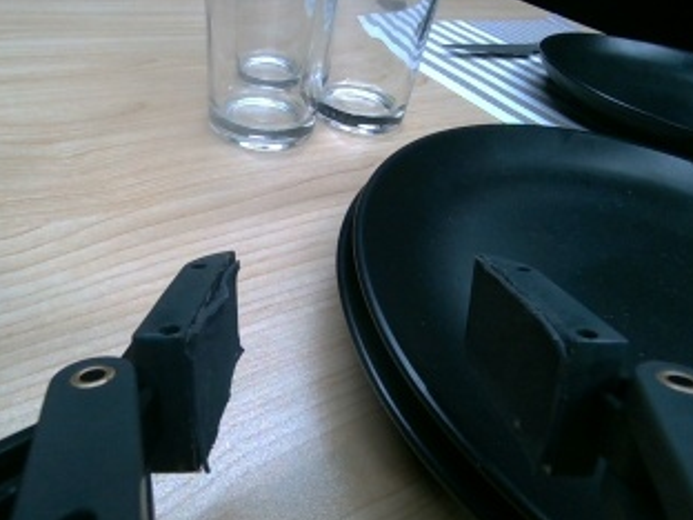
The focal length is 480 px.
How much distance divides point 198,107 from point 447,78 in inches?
7.79

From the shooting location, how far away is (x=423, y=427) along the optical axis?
0.352 ft

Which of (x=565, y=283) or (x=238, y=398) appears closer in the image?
(x=238, y=398)

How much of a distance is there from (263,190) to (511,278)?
0.151 m

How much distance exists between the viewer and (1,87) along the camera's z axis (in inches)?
9.68

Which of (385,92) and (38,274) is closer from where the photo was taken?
(38,274)

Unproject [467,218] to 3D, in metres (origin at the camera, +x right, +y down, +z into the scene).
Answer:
(0.047, -0.016, 0.194)

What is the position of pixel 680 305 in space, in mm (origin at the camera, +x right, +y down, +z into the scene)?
(119, 16, 182)

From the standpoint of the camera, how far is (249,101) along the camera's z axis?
0.743 feet

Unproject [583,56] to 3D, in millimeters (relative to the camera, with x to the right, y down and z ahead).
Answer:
(197, -170, 420)

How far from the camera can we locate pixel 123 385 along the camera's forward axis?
60mm

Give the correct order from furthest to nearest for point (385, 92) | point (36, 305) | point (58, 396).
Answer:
point (385, 92) > point (36, 305) > point (58, 396)

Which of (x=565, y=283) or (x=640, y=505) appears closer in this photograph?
(x=640, y=505)

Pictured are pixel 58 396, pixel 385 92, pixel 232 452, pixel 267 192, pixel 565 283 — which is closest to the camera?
pixel 58 396

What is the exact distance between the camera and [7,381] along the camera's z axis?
0.126 m

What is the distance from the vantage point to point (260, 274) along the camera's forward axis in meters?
0.178

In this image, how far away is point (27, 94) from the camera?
0.246 meters

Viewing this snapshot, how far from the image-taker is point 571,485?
86 mm

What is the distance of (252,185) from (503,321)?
15.7cm

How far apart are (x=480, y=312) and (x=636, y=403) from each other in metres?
0.034

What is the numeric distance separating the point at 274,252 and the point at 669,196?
0.586 feet

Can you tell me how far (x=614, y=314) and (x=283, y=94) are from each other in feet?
0.543

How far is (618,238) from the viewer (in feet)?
0.681
